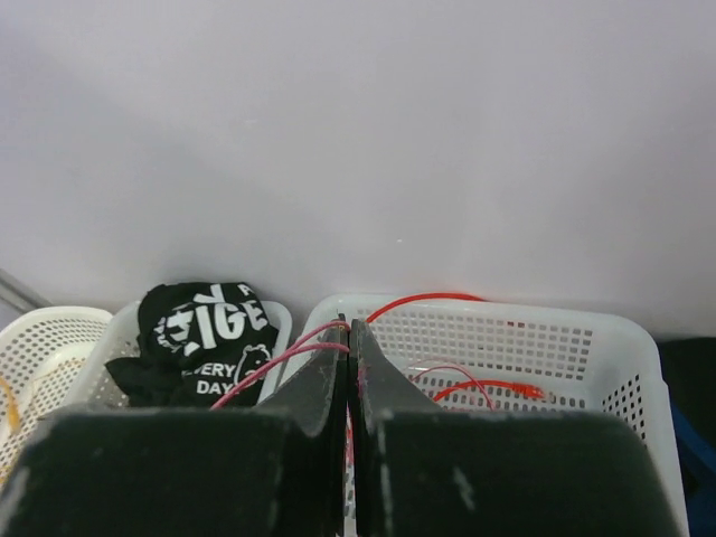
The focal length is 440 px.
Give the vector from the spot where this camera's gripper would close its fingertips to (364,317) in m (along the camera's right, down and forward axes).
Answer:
(0.012, 0.035, 0.366)

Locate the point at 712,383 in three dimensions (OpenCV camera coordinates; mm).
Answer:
(346, 110, 420)

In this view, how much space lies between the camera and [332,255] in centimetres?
45.9

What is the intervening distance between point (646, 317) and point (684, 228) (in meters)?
0.14

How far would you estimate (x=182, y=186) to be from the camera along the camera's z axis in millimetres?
412

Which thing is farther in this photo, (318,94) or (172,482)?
(318,94)

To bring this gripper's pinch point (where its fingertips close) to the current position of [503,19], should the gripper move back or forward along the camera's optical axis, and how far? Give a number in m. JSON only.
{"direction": "forward", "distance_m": 0.099}

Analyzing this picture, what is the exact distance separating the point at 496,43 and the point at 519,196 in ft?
0.42

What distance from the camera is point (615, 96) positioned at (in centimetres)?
27.1

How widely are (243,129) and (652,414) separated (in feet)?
1.33

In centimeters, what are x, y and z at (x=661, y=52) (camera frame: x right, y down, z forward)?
(17.4, -12.4, 24.6)

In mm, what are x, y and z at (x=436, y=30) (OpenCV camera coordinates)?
(48, -143, 259)

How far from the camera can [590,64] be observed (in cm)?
25.9

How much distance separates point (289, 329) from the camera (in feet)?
1.66

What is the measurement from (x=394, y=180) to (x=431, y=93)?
0.275 ft

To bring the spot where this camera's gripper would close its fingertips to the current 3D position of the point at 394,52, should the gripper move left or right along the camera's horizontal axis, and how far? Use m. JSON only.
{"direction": "right", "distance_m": 0.026}

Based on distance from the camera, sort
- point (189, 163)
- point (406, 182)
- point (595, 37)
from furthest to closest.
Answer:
point (189, 163)
point (406, 182)
point (595, 37)

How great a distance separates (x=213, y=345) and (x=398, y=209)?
0.24 metres

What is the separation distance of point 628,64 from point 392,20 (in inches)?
5.58

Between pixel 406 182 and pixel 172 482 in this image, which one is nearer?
pixel 172 482

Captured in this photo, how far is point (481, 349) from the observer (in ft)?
1.61

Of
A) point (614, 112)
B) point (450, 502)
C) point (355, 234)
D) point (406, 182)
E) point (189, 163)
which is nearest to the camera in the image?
point (450, 502)

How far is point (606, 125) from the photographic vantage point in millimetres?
288

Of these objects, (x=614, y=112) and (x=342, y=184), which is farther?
(x=342, y=184)

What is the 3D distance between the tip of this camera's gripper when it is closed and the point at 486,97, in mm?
213

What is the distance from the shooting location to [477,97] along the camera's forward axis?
289mm

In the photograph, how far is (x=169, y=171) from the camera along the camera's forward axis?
0.40 meters
